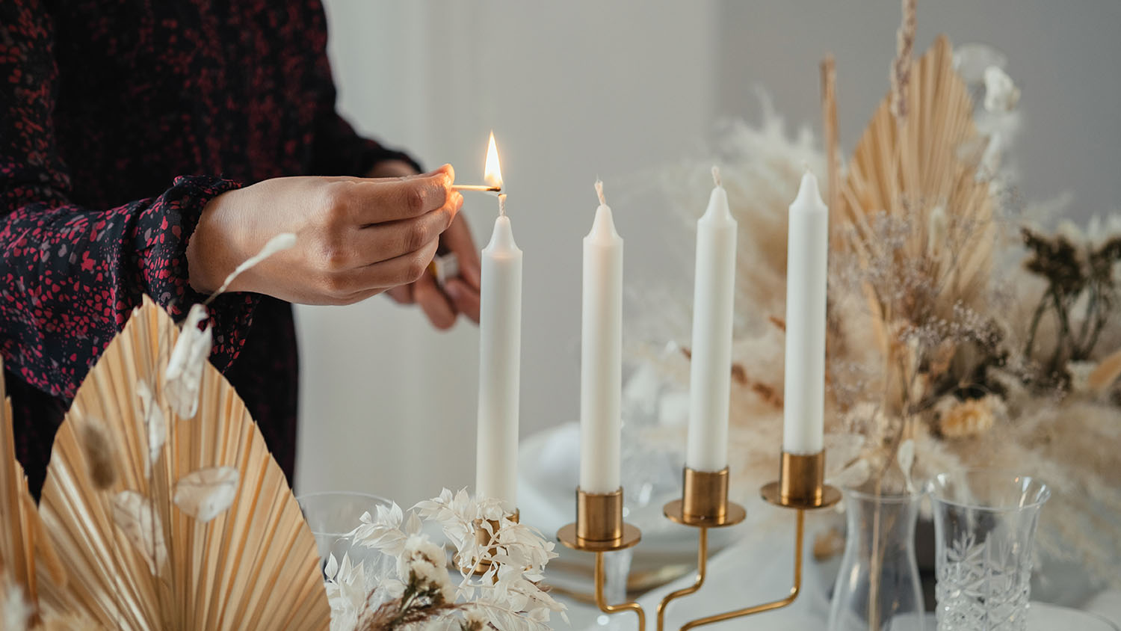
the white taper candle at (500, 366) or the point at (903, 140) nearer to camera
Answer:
white taper candle at (500, 366)
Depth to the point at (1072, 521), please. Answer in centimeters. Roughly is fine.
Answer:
103
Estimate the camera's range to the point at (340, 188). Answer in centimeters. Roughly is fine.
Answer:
70
